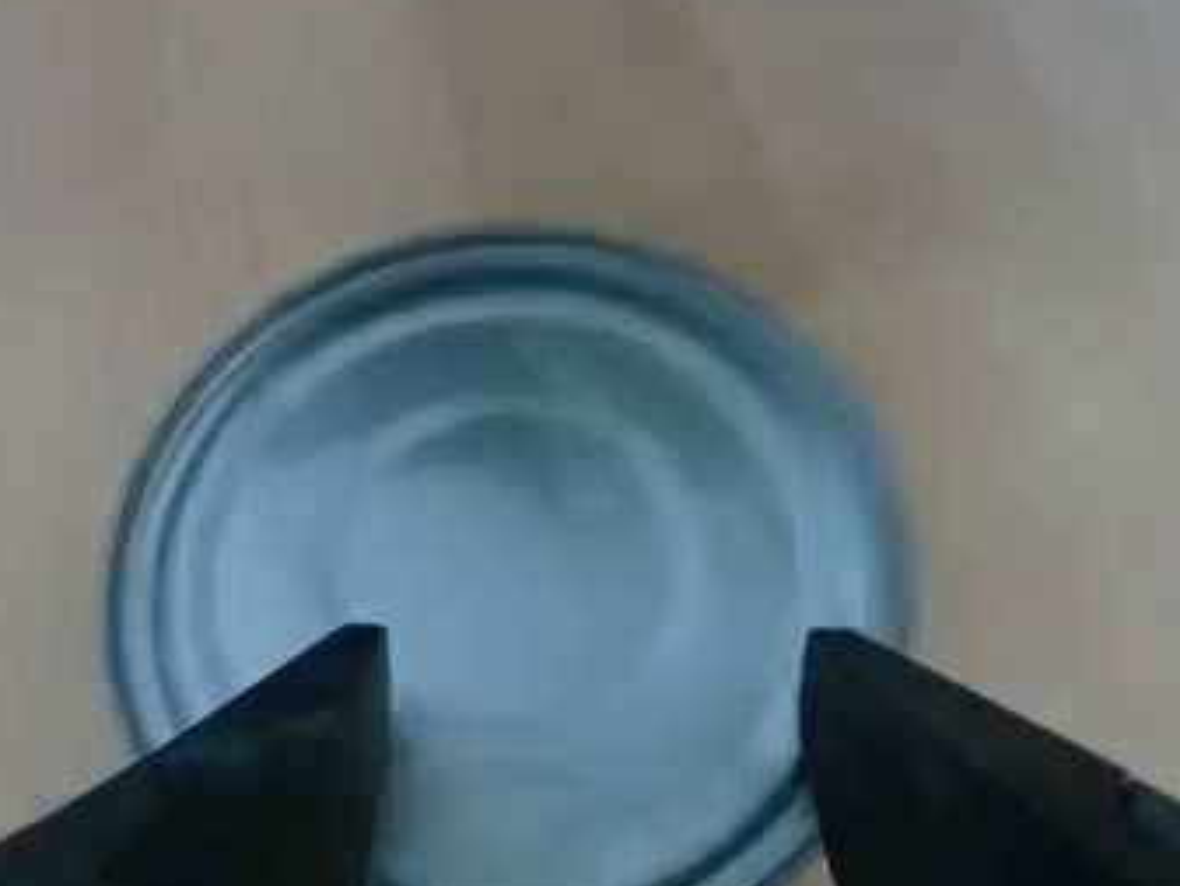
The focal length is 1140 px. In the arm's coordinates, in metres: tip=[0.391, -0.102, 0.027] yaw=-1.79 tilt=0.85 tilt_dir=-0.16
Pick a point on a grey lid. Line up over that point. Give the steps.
Grey lid: pixel (512, 646)
Going straight down, the gripper lands at: (597, 698)
Gap right in the image: about -0.008 m
Gap up in the image: about 0.005 m
Image right, in the arm's axes = (cos(yaw), sin(yaw)) = (cos(-1.79), sin(-1.79)) = (-0.217, -0.976)
Image up, in the arm's axes = (-sin(yaw), cos(yaw)) = (0.976, -0.217)
Move = gap right * image right + gap up * image up = -0.008 * (-0.217, -0.976) + 0.005 * (0.976, -0.217) = (0.007, 0.007) m
Goal = tip + move = (0.391, -0.102) + (0.007, 0.007) = (0.398, -0.095) m
Distance to move = sqrt(0.007^2 + 0.007^2) = 0.010 m
Lined up before the move (within 0.02 m)? 0.010 < 0.02, so yes
